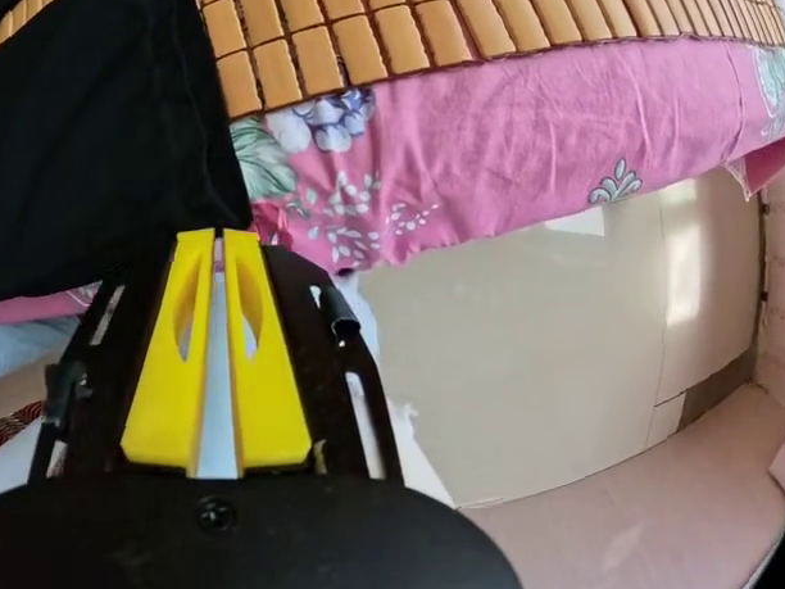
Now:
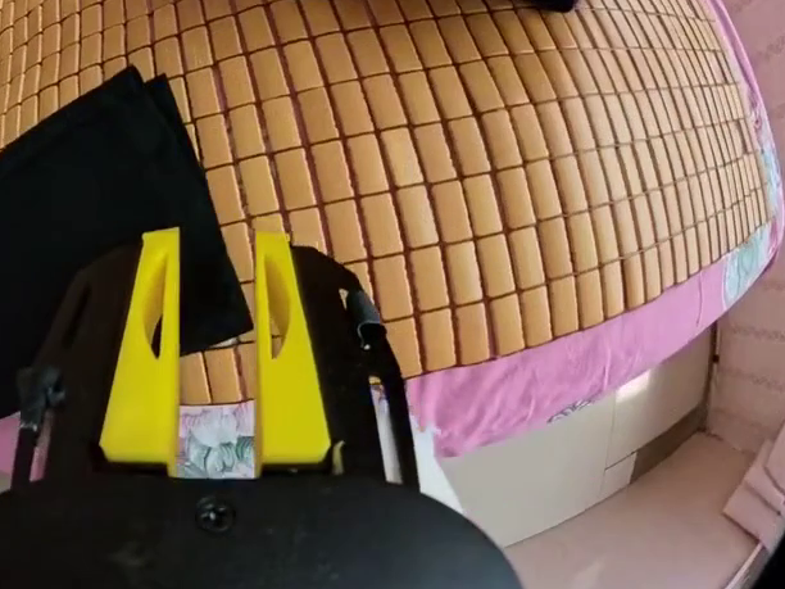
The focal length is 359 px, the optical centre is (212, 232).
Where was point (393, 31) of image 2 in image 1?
out of view
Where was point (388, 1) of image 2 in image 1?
out of view
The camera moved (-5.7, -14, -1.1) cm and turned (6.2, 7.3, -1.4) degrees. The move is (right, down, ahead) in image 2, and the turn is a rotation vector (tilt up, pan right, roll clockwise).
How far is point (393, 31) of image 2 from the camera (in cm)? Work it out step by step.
In image 1: out of view, so can't triangulate
Estimated depth ≈ 19.9 cm
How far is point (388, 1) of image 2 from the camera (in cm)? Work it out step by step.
In image 1: out of view, so can't triangulate
Estimated depth ≈ 20.0 cm
